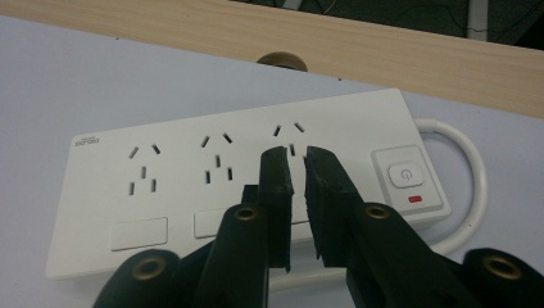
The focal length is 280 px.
The switch is approximately 1.2 centimeters in width.
Measured along its longest side, the switch is about 1.7 centimeters.
From the look of it, the switch is 15.0 centimeters from the camera.
The white power strip appears at a camera distance of 15.5 centimeters.
